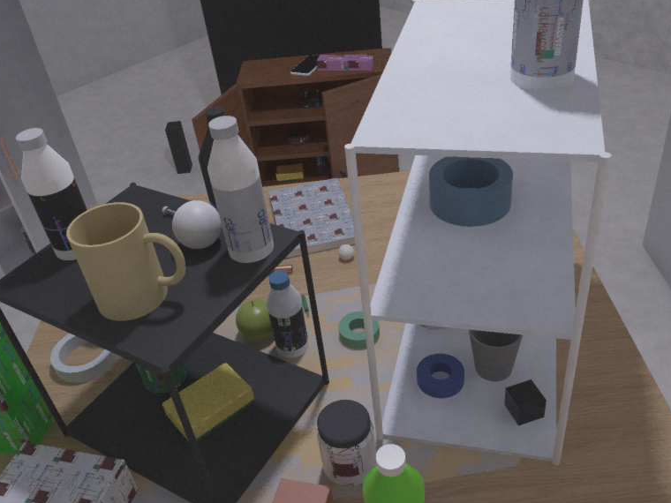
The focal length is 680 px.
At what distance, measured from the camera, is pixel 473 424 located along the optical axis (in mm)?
926

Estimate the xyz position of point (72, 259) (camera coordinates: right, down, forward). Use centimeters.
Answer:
(-32.9, 1.0, 85.1)

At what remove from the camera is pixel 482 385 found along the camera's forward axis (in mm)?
977

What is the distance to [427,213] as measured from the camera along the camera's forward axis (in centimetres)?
93.7

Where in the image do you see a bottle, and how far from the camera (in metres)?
[238, 193], 0.749 metres

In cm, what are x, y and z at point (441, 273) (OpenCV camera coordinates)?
(13.0, 2.7, 83.7)

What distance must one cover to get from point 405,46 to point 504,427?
51.8cm

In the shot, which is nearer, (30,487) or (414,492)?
(414,492)

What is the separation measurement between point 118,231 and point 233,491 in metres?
0.368

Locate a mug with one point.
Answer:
[122, 261]

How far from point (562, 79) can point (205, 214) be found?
42.7cm

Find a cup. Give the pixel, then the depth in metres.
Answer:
(494, 357), 0.938 metres

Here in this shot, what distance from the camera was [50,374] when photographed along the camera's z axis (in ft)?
3.596

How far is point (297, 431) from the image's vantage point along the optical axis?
95.6 cm

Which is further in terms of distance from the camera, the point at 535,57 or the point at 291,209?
the point at 291,209

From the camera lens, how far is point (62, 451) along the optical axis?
0.889 m

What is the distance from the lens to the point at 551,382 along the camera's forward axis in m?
0.968

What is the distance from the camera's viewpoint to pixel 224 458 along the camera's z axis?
0.919 meters

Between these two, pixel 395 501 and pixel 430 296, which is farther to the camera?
pixel 430 296

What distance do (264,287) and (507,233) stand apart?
0.488m
